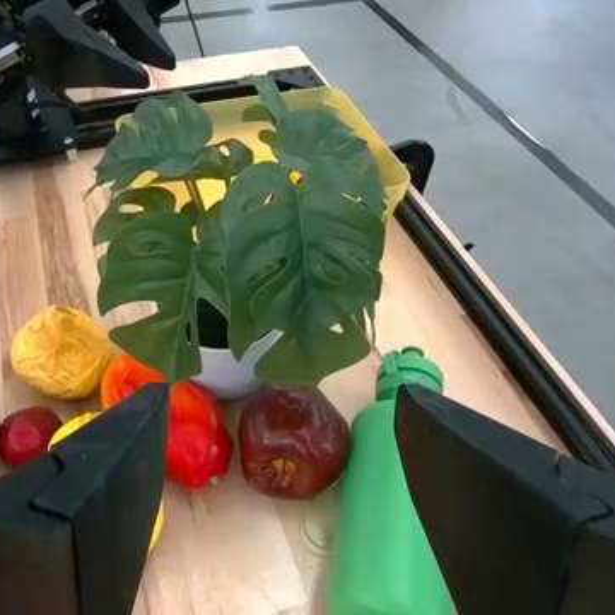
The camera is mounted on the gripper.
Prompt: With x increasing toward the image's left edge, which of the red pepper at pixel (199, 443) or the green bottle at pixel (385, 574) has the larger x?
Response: The red pepper

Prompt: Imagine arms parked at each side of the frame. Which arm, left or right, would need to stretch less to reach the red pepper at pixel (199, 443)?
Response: Left

